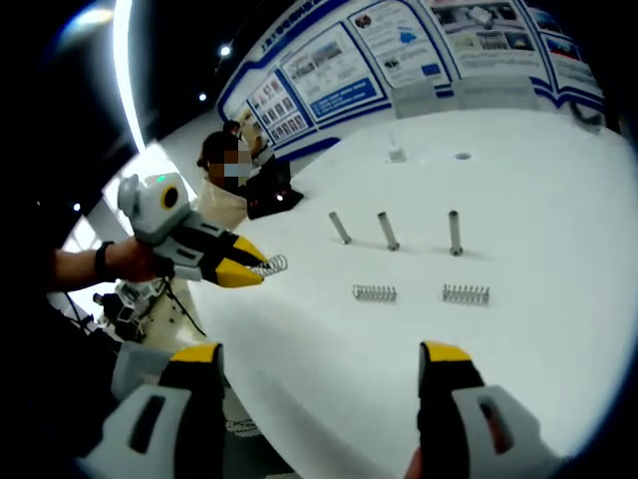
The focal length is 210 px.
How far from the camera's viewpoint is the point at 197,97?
2933mm

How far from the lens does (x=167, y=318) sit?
2.266 metres

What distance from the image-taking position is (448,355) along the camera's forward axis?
0.282 ft

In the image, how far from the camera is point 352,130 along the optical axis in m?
2.347

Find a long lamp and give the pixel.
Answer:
(122, 60)

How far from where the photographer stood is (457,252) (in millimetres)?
217

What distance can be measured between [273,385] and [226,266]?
0.150m

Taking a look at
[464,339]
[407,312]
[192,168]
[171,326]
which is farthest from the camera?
[192,168]

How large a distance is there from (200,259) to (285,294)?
0.161 metres

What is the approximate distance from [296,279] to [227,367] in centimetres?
18.3

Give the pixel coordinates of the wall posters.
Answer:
(399, 41)

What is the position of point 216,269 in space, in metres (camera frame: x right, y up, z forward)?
(-0.105, -0.022, 0.189)

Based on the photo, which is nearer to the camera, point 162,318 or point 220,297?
point 220,297

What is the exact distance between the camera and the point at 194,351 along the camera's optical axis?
88 millimetres

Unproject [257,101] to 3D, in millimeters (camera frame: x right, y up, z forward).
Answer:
(-1075, 2430, 2749)

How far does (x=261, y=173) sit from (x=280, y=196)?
0.121m

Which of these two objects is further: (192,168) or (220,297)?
(192,168)

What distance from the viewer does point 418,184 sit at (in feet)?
1.216

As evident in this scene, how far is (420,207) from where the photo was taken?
12.47 inches
